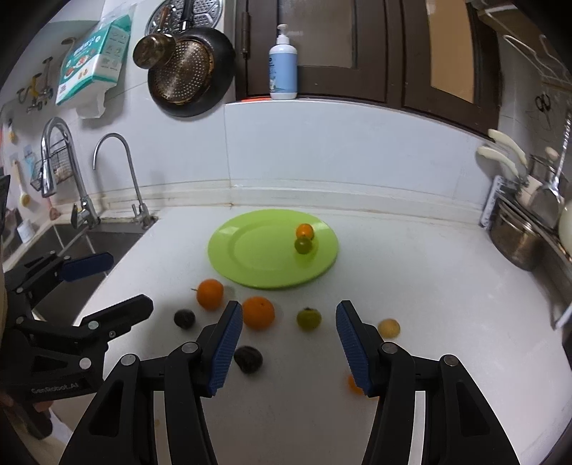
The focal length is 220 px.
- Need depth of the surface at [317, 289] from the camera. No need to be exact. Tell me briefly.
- The distance between the lens and the surface at [317, 289] is 30 centimeters.
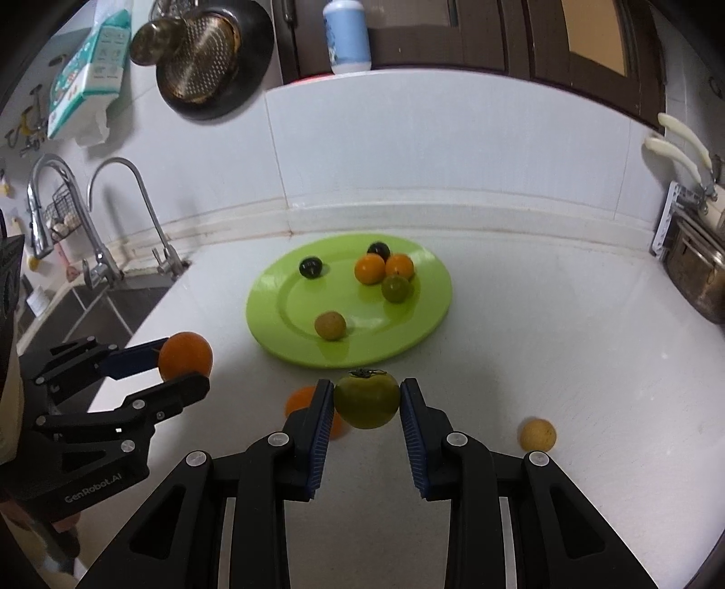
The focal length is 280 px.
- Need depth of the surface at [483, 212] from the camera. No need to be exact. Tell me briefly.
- The distance between the lens and the surface at [483, 212] is 38 centimeters.
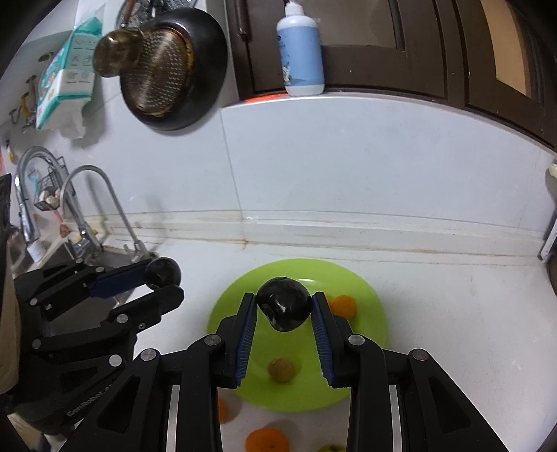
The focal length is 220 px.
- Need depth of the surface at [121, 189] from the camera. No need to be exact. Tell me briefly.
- The distance between the lens and the surface at [121, 189] is 44 centimeters.
